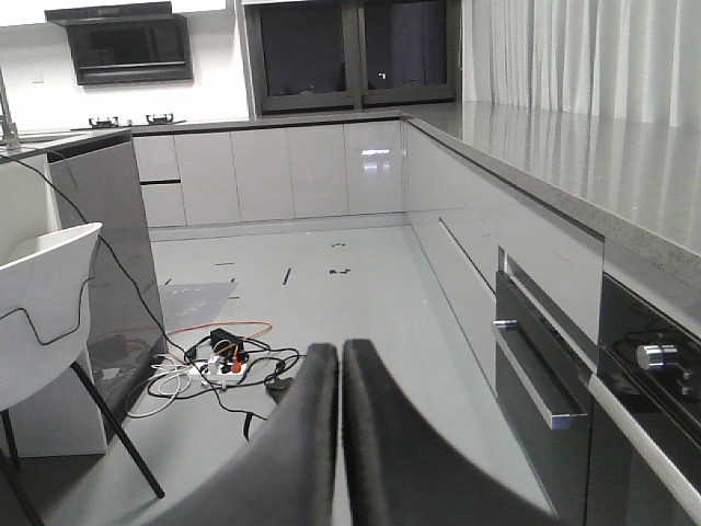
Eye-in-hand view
How far is the point at (78, 172) from me, looking through this camera, in m? -> 1.61
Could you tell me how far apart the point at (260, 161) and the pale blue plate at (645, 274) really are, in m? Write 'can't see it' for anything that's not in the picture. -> can't see it
I'm trying to figure out if the point at (82, 147) or the point at (318, 470) is closer to the camera. Which? -> point at (318, 470)
depth of the point at (256, 282) relative to the white chair at (44, 308), how much more
(Unit: m)
Write 'can't see it' for anything that's not in the picture. -> 1.95
